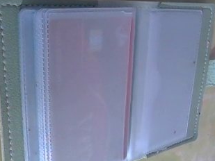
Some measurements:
> Compute the depth of the surface at 74,51 in camera coordinates. Give it in centimetres. Leave out the unit.
13.0
> Camera-to-red-orange credit card near 90,95 range in centimetres? Leave out the unit.
14.2
> what is distance between the red-orange credit card near 90,95 and the card holder near 10,102
Give it in centimetres. Leave out the unit.
4.2
